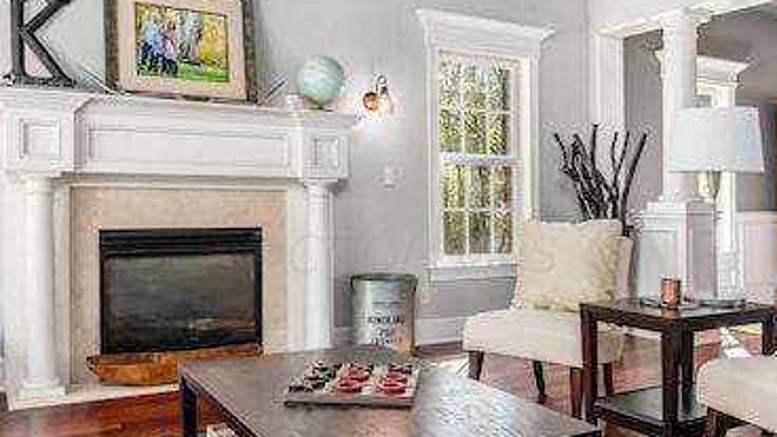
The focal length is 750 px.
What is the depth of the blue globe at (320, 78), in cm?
432.4
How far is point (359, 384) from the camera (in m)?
1.96
